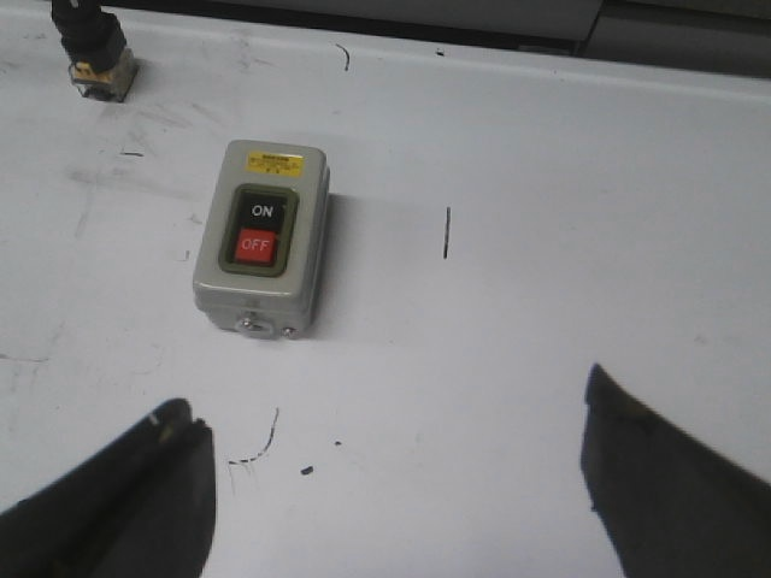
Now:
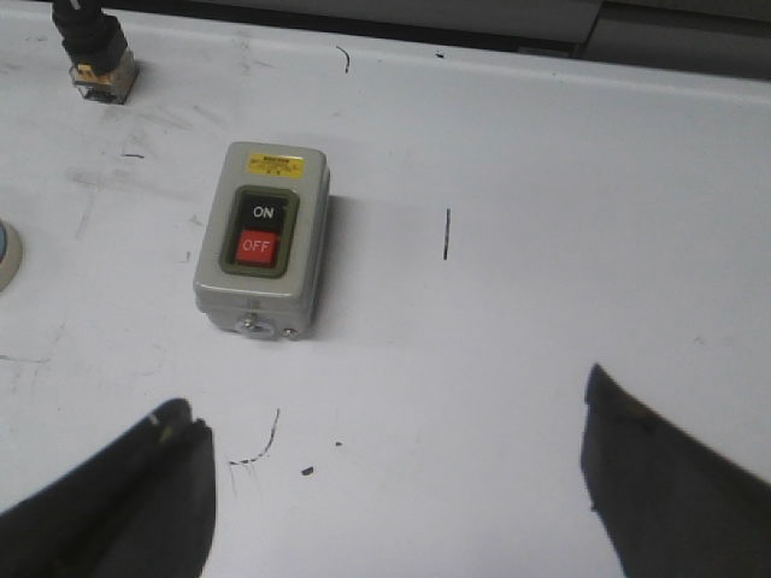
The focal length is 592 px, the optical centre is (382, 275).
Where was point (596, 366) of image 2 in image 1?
[596, 366]
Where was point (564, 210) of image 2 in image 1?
[564, 208]
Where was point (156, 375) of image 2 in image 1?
[155, 374]
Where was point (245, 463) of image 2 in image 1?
[244, 462]
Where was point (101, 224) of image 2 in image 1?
[100, 223]
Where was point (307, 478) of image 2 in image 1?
[307, 478]
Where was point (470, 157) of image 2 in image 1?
[470, 155]
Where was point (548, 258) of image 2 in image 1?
[549, 257]
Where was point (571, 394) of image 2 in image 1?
[572, 395]
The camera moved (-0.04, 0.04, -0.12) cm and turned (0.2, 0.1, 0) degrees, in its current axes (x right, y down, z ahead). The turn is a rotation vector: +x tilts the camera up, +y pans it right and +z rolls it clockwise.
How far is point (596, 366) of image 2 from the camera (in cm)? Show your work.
Same point in image 1: (596, 366)
Lens distortion: small
Without the rotation = (596, 366) rotated by (-0.2, -0.1, 0) degrees = (595, 368)
Disparity in y = 368 - 366 = 2 px, too small to triangulate
Depth: about 33.4 cm
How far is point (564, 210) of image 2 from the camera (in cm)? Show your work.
Same point in image 1: (564, 208)
Lens distortion: small
Without the rotation = (564, 208) rotated by (-0.2, -0.1, 0) degrees = (563, 210)
Disparity in x = 563 - 564 = -1 px, too small to triangulate
Depth: about 38.3 cm
